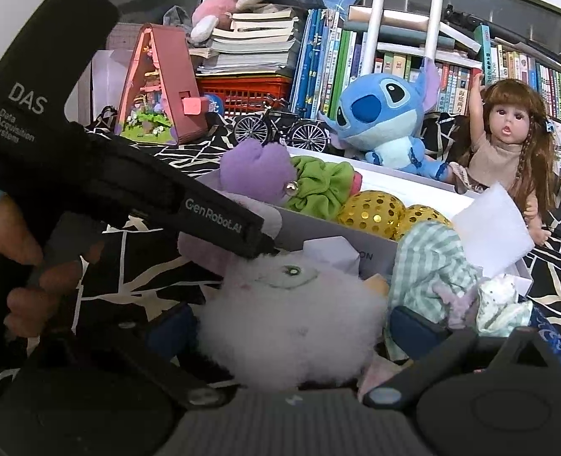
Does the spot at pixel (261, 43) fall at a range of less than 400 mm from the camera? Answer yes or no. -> no
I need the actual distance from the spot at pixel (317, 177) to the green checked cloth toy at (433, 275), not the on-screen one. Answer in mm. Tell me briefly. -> Roughly 173 mm.
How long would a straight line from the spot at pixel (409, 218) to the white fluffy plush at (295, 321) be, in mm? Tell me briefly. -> Straight line: 168 mm.
